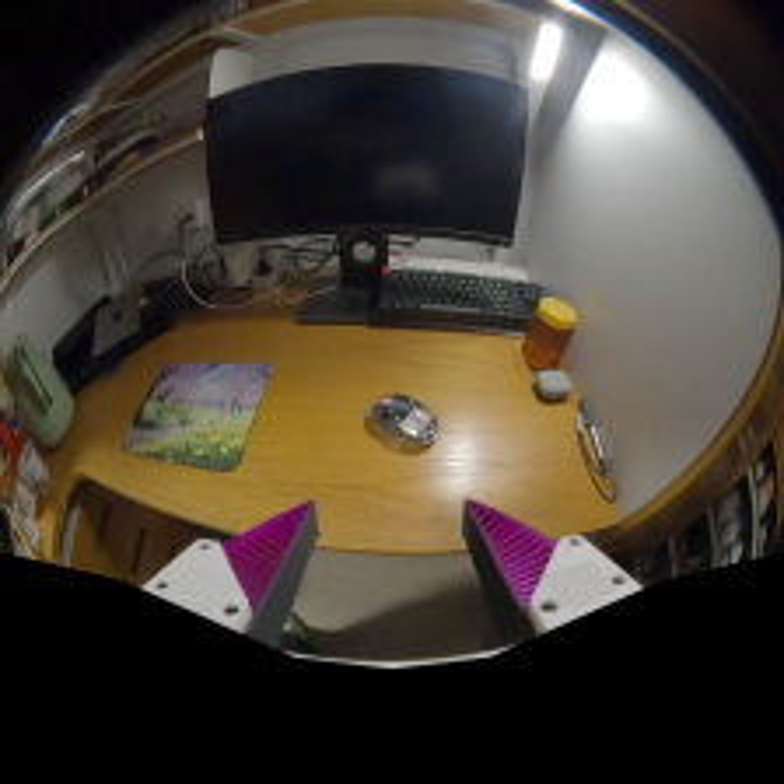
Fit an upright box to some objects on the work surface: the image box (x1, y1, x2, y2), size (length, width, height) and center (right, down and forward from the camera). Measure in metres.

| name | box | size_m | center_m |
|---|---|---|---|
| computer mouse | [364, 392, 438, 452] | [0.091, 0.068, 0.029] | [0.016, 0.047, 0.420] |

